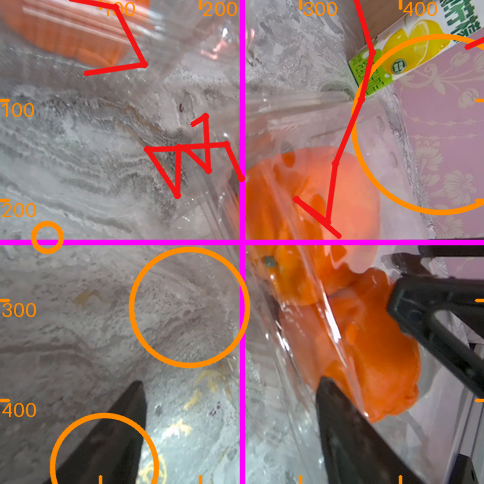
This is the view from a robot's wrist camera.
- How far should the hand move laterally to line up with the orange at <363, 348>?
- Right 5.9 cm.
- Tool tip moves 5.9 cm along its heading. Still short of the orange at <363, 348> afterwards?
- No.
